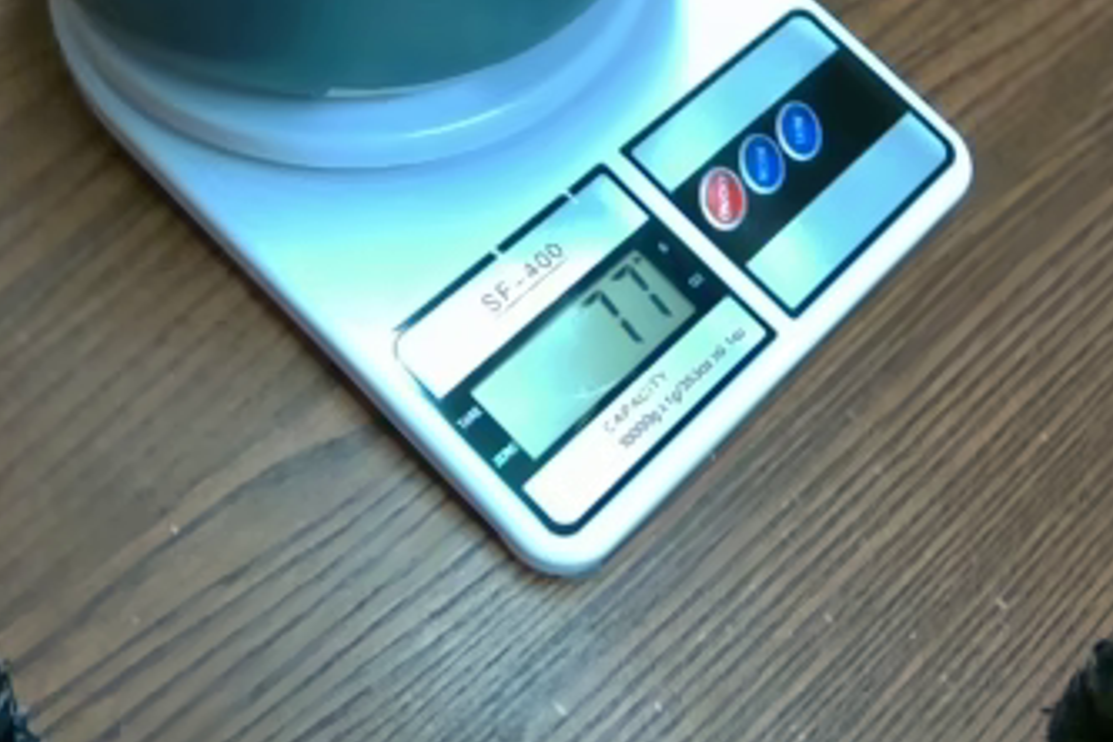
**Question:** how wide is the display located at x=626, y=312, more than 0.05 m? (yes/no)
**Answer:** no

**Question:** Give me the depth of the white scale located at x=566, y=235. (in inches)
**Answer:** 9.4 in

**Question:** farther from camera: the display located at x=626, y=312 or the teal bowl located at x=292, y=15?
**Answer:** the display

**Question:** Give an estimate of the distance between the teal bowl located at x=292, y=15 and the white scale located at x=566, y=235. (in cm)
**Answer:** 8.1 cm

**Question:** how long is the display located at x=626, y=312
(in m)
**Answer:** 0.049 m

